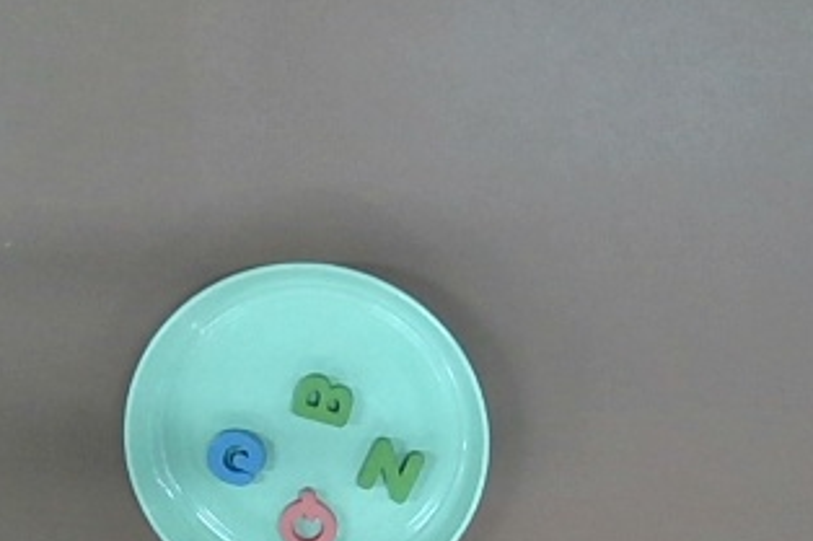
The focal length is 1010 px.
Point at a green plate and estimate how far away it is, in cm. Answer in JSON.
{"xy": [304, 428], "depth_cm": 56.7}
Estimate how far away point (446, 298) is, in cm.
55.2
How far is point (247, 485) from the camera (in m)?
0.57
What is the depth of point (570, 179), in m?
0.54
